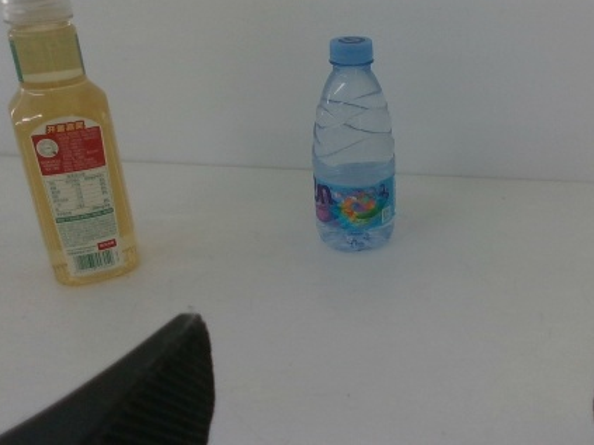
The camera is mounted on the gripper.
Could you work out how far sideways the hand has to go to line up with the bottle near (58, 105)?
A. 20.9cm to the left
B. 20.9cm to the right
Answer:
A
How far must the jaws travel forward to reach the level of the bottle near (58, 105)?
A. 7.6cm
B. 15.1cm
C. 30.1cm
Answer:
C
